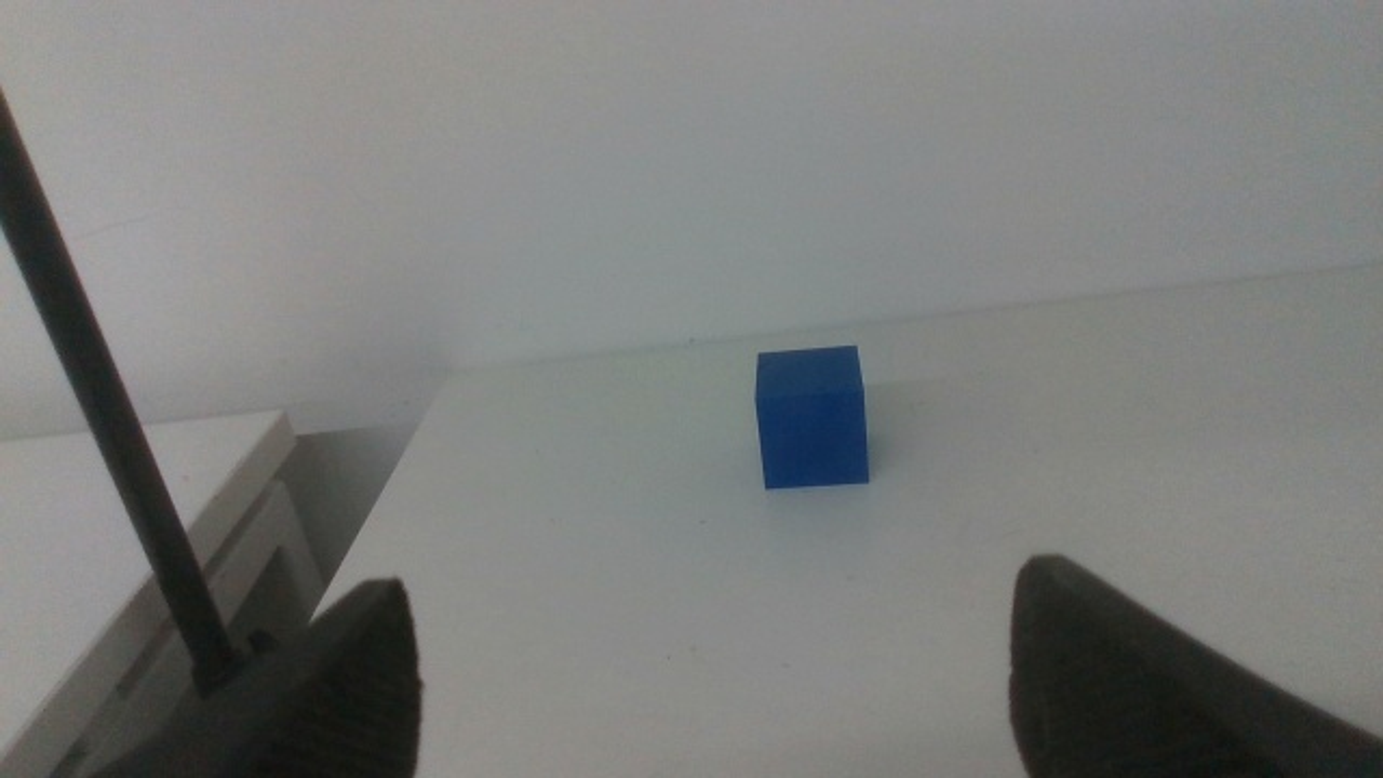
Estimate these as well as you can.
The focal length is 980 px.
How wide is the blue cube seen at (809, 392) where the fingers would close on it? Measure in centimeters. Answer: About 4.8 cm across.
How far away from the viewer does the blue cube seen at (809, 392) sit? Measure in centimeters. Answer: Estimated at 44.8 cm.
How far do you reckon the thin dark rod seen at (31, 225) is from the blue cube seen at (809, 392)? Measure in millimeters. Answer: About 326 mm apart.
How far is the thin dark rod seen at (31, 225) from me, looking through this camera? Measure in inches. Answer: Close to 15.2 in.
